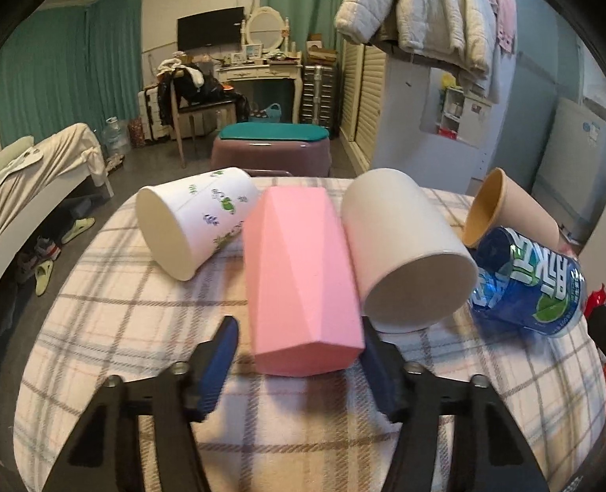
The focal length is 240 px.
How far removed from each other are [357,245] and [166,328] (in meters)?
0.127

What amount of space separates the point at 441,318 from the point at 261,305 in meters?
0.112

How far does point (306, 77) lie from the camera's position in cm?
169.2

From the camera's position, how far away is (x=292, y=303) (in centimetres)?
9.4

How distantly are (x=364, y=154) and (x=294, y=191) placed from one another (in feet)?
4.763

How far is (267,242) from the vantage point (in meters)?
0.117

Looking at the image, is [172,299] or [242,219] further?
[242,219]

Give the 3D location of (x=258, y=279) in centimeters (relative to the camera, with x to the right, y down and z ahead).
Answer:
(-2.0, 1.5, 10.8)

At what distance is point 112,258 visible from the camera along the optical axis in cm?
17.2

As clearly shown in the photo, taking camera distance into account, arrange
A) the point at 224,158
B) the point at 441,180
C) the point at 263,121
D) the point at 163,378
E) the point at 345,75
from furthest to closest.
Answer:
the point at 345,75, the point at 263,121, the point at 441,180, the point at 224,158, the point at 163,378

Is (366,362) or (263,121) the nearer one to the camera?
(366,362)

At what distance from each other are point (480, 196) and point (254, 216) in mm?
247

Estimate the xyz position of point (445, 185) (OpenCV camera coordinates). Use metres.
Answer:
(0.775, -0.339, 1.129)

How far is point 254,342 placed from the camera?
92 millimetres

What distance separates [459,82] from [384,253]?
1205 millimetres

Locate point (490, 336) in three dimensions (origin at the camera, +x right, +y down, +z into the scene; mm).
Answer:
(141, 65, 132)

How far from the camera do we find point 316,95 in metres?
1.779

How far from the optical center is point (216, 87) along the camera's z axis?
1.297 m

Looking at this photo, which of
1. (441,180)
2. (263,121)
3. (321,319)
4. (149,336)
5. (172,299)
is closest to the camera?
(321,319)

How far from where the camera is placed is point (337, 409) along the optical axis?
0.103 meters

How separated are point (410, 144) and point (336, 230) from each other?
3.601 ft

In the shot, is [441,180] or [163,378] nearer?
[163,378]

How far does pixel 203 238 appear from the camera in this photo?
0.140m
